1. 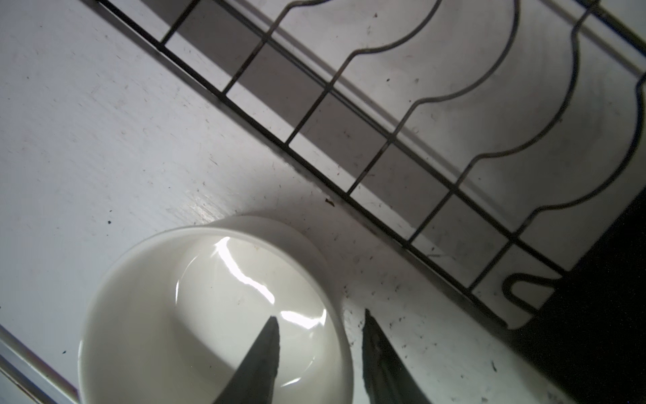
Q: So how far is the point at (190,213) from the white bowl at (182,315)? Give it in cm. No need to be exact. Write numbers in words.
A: six centimetres
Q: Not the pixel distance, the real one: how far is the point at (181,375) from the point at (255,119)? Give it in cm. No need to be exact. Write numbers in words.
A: fourteen centimetres
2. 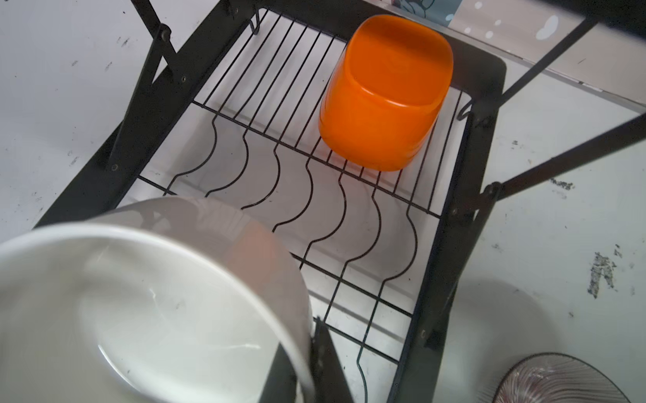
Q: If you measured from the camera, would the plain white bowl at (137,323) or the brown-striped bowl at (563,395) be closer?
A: the plain white bowl
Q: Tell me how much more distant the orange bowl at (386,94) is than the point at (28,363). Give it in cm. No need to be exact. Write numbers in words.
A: eleven centimetres
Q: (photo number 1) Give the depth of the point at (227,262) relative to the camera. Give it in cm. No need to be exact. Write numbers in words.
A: thirteen centimetres
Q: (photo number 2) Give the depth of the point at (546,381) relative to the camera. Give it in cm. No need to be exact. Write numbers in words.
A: twenty-three centimetres
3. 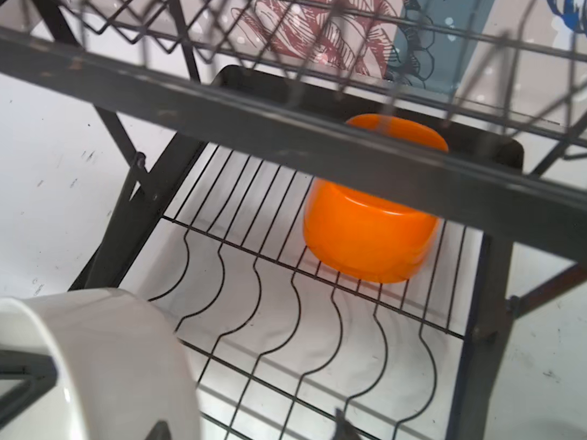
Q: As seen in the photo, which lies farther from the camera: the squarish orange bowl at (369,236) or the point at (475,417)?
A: the squarish orange bowl at (369,236)
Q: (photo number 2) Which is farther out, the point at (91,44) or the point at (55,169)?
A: the point at (91,44)
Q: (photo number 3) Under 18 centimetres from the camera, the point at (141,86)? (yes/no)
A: yes
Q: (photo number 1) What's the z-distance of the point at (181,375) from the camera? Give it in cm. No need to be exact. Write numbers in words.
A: twelve centimetres
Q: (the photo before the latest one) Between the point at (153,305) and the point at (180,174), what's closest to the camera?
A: the point at (153,305)
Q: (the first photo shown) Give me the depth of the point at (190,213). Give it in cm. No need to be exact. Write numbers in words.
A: thirteen centimetres
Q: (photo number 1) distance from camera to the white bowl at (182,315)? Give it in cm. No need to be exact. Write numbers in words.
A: thirteen centimetres
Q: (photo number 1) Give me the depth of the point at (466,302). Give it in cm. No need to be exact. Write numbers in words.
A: thirteen centimetres
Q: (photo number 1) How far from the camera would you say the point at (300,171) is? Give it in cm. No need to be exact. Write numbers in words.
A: thirteen centimetres
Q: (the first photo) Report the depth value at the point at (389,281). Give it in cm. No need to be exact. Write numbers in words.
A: thirteen centimetres
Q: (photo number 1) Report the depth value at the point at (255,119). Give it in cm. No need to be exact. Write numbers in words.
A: thirteen centimetres
